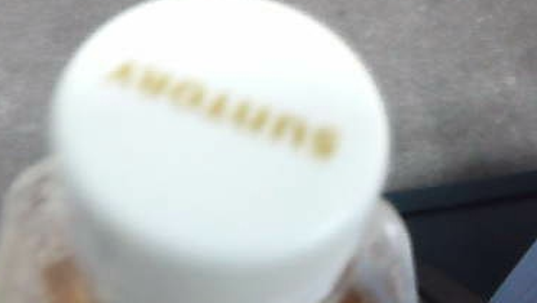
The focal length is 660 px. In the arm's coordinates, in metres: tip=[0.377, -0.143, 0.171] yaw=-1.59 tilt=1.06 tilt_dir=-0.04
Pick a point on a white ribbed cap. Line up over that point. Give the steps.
White ribbed cap: pixel (220, 138)
Going straight down, the gripper lands at: (184, 265)
Offset right in the picture ≈ 0.000 m
Offset up in the picture ≈ -0.020 m (as if seen from straight overhead; perspective puts the point's pixel above the landing spot)
Picture right, in the arm's axes = (cos(yaw), sin(yaw)) = (cos(-1.59), sin(-1.59)) = (-0.019, -1.000)
Picture up, in the arm's axes = (-sin(yaw), cos(yaw)) = (1.000, -0.019)
Move = offset right * picture right + offset up * picture up = 0.000 * (-0.019, -1.000) + (-0.020) * (1.000, -0.019) = (-0.020, 0.000) m
Target = tip + move = (0.377, -0.143) + (-0.020, 0.000) = (0.357, -0.143) m
Length of the move = sqrt((-0.020)^2 + 0.000^2) = 0.02000 m
Lined up before the move (within 0.02 m)? 0.02000 >= 0.02, so no
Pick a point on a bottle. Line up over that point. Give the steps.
Bottle: pixel (201, 283)
Going straight down, the gripper lands at: (184, 265)
Offset right in the picture ≈ -0.001 m
Offset up in the picture ≈ -0.031 m
Picture right, in the arm's axes = (cos(yaw), sin(yaw)) = (cos(-1.59), sin(-1.59)) = (-0.019, -1.000)
Picture up, in the arm's axes = (-sin(yaw), cos(yaw)) = (1.000, -0.019)
Move = offset right * picture right + offset up * picture up = -0.001 * (-0.019, -1.000) + (-0.031) * (1.000, -0.019) = (-0.031, 0.002) m
Target = tip + move = (0.377, -0.143) + (-0.031, 0.002) = (0.346, -0.141) m
Length of the move = sqrt((-0.031)^2 + 0.002^2) = 0.031 m
Lined up before the move (within 0.02 m)? 0.031 >= 0.02, so no
